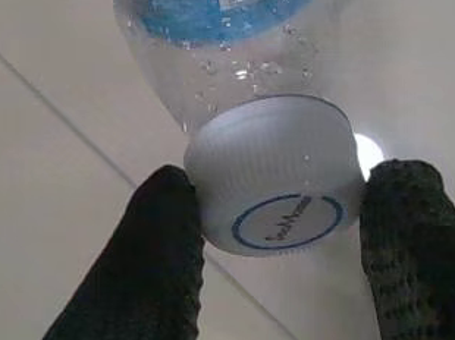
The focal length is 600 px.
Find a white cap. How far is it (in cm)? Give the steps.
Pixel: (275, 170)
Opposite edges: (198, 194), (356, 155)
Span in the image = sqrt((356 - 198)^2 + (194 - 155)^2) = 163 px
True span ≈ 2.8 cm
Distance = focal length * true span / span in the image = 600 * 2.8 / 163 = 10.3 cm
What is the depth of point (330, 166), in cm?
9.6
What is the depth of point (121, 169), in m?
0.611
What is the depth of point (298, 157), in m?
0.095
